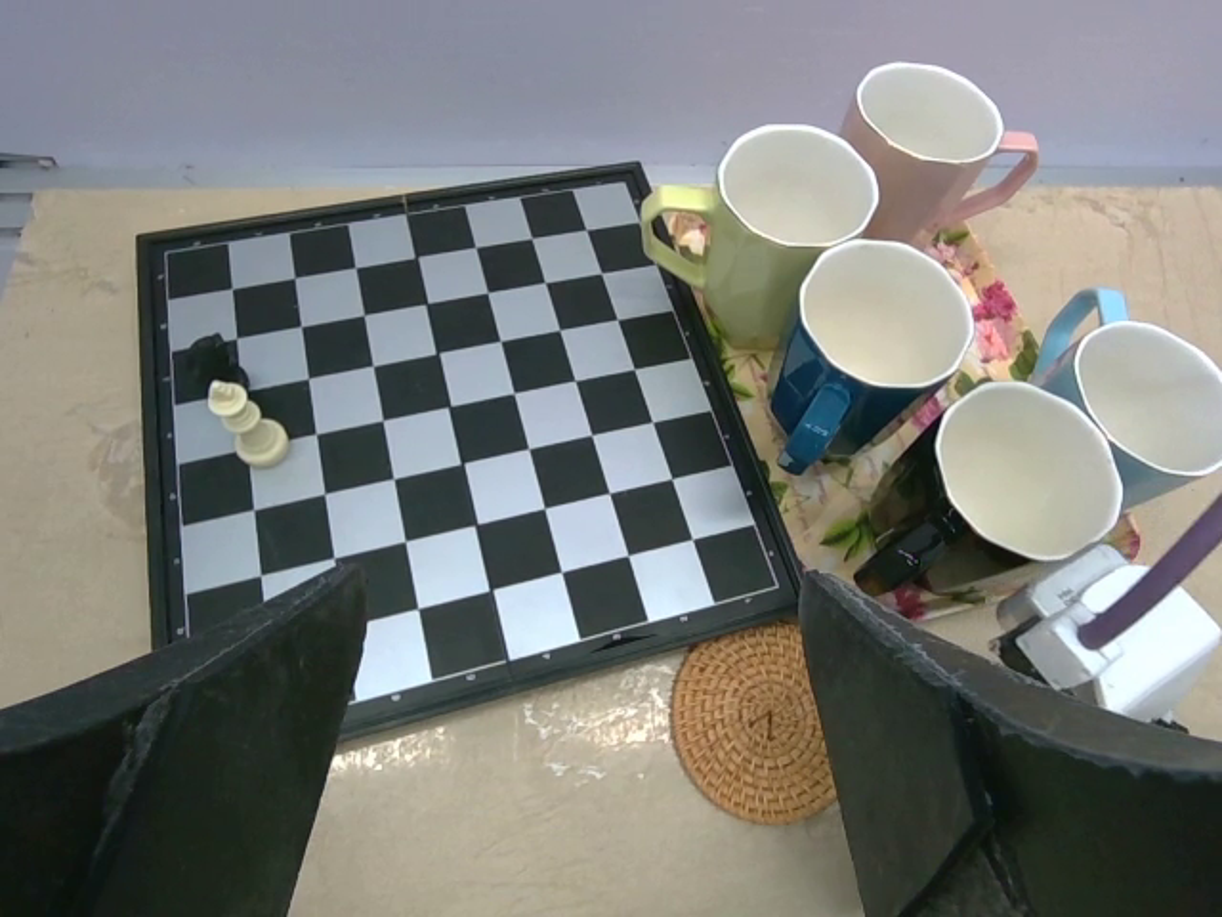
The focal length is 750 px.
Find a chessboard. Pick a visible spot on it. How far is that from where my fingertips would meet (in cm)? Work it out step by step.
Where the fingertips would meet: pixel (581, 588), depth ≈ 14.8 cm
Chessboard: pixel (459, 421), depth ≈ 40.8 cm
Forward = object depth − fingertip depth = 40.8 − 14.8 = 26.0 cm
Right of the fingertips ≈ -8.2 cm
Down from the fingertips ≈ -4.8 cm
Straight-line distance = √(forward² + right² + down²) = √(26.0² + (-8.2)² + (-4.8)²) = 27.7 cm
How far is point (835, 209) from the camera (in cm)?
39.3
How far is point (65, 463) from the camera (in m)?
0.398
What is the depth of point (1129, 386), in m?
0.369
